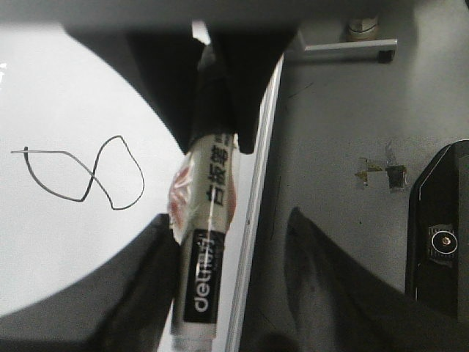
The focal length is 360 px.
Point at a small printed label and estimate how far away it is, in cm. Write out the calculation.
Position in the image: (201, 309)
Opposite edges: (189, 275), (220, 278)
Apparent size = sqrt((220 - 189)**2 + (278 - 275)**2) = 31 px
Actual size ~ 1.0 cm
Distance = focal length * actual size / apparent size = 360 * 1.0 / 31 = 11.6 cm
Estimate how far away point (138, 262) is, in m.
0.088
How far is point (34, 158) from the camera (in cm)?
31.4
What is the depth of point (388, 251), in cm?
98.3
